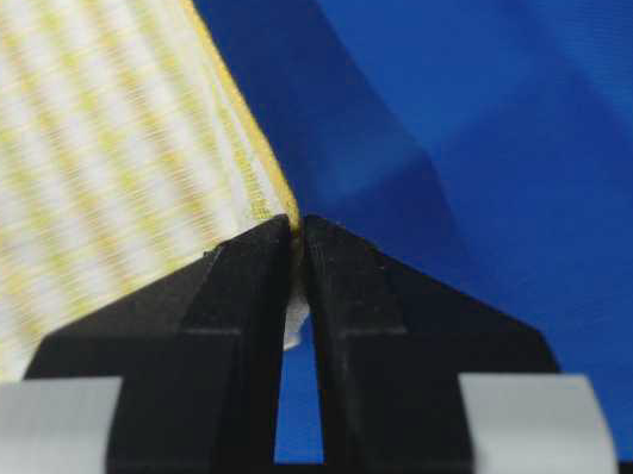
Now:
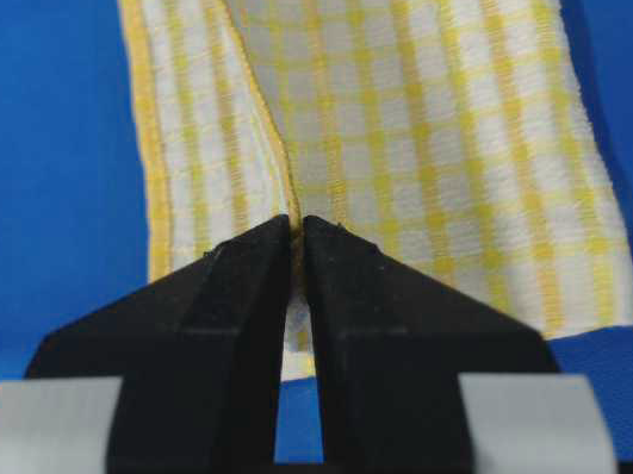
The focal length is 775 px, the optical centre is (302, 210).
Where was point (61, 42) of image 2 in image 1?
out of view
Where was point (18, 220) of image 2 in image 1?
out of view
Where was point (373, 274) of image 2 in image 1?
on the gripper
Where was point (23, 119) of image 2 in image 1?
out of view
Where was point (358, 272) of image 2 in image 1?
on the gripper
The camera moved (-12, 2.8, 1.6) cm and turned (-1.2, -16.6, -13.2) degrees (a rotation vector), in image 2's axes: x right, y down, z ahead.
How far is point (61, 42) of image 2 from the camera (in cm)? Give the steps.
In image 1: out of view, so can't triangulate
Depth ≈ 26.1 cm
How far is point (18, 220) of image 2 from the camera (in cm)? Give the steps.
In image 1: out of view, so can't triangulate
Depth ≈ 25.2 cm
